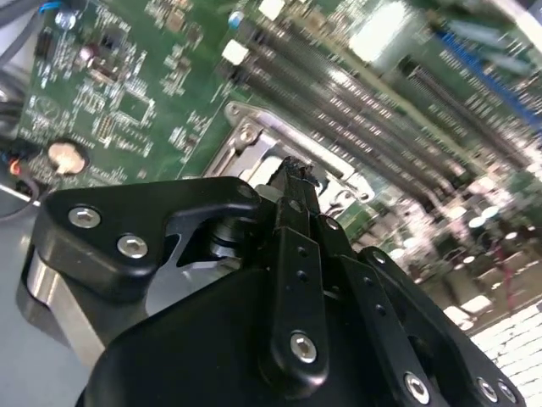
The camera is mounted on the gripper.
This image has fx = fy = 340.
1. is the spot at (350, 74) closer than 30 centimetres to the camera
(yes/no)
Yes.
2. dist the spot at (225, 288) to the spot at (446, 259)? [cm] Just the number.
20.6
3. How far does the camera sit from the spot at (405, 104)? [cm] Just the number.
17.1
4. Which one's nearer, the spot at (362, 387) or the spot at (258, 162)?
spot at (362, 387)
